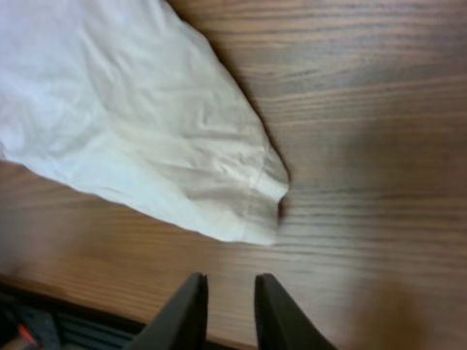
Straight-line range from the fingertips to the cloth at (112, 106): 24.2 centimetres.
